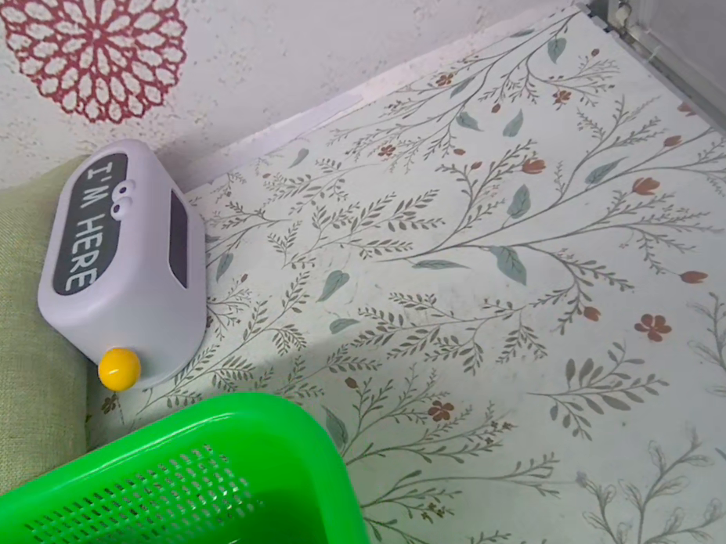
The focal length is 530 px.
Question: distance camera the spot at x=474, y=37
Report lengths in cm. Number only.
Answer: 58.4

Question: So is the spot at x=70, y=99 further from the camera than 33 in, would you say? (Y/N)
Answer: N

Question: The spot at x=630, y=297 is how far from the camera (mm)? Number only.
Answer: 362

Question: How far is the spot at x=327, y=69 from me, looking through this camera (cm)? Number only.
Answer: 57.5

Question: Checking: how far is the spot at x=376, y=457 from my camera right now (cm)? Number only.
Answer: 33.9

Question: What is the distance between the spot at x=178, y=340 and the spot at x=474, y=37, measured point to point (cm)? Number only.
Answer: 41.4

